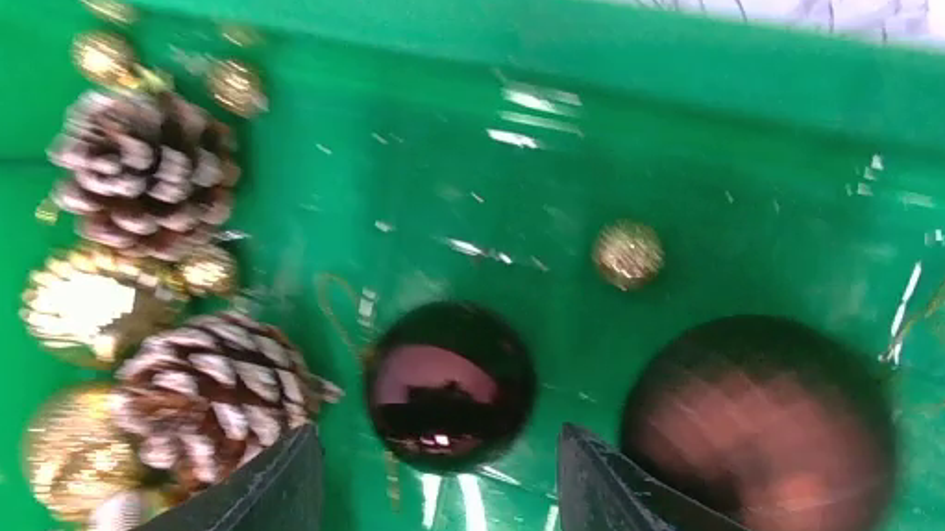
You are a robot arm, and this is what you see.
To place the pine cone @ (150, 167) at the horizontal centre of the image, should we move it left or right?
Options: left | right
right
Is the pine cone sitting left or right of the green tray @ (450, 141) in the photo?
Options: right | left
left
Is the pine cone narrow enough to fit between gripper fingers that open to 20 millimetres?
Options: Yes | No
No
